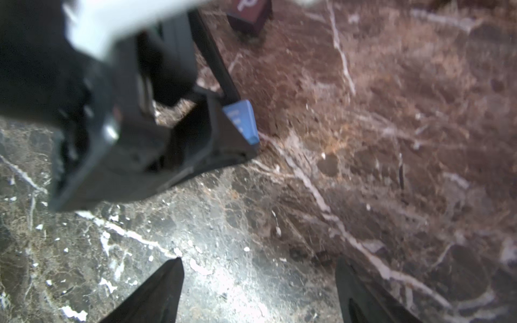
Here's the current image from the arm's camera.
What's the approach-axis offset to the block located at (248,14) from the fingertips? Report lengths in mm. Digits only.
131
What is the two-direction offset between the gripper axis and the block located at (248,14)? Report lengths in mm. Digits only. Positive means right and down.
(-8, -127)
